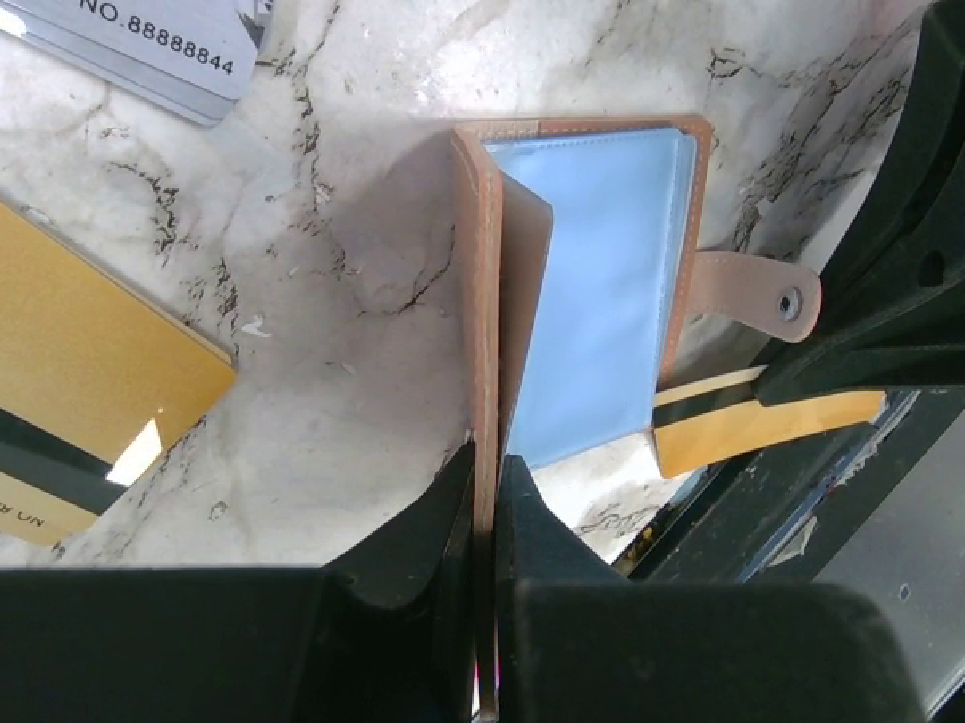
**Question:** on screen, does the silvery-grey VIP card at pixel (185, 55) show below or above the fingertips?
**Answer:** above

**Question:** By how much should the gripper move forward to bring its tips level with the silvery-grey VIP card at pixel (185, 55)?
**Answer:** 1.6 inches

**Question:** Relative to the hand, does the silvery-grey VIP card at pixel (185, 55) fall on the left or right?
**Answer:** left

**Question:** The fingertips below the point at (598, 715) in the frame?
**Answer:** no

